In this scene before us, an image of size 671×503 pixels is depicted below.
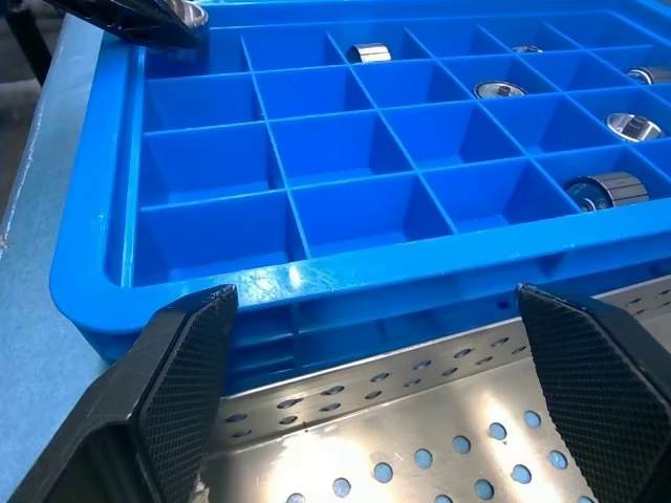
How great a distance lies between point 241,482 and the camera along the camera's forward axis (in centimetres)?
13.5

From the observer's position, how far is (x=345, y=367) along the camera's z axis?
11.4 centimetres

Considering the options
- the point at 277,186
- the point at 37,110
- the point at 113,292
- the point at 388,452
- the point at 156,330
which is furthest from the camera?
the point at 37,110

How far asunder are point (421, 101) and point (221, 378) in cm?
20.8

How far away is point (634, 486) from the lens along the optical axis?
0.213 ft

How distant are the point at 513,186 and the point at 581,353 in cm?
12.9

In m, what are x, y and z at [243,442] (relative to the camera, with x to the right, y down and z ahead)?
(-0.030, 0.064, 0.140)

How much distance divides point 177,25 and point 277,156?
0.284 ft

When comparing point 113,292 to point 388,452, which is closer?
point 113,292

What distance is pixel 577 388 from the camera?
0.079 meters

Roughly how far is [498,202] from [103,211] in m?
0.166

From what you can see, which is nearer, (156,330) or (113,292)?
(156,330)

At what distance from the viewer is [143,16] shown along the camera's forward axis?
7.23 inches

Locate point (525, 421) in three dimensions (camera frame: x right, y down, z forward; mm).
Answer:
(72, 63, 155)

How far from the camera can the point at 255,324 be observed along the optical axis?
0.116 metres

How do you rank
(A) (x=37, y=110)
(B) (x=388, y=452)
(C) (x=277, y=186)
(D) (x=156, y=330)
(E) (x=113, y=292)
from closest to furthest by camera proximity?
(D) (x=156, y=330) < (E) (x=113, y=292) < (B) (x=388, y=452) < (C) (x=277, y=186) < (A) (x=37, y=110)

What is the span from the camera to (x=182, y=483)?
0.231 feet

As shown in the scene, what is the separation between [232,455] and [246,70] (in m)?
0.190

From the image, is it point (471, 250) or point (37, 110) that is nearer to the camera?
point (471, 250)

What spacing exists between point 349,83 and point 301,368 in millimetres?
149

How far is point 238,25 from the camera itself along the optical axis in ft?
0.759

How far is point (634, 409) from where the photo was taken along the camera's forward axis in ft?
0.211

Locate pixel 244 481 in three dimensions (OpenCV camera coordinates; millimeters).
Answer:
(-28, 74, 136)
